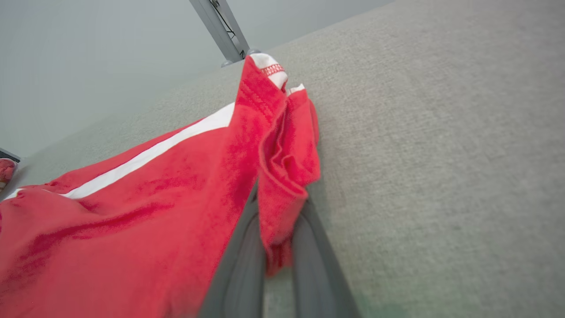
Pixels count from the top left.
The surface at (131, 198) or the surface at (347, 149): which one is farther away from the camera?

The farther one is the surface at (131, 198).

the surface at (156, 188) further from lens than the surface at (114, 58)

no

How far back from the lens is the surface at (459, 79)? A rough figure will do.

The depth is 135 mm.

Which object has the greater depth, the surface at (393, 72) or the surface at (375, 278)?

It's the surface at (393, 72).

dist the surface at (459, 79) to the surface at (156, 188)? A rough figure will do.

Approximately 219 mm.

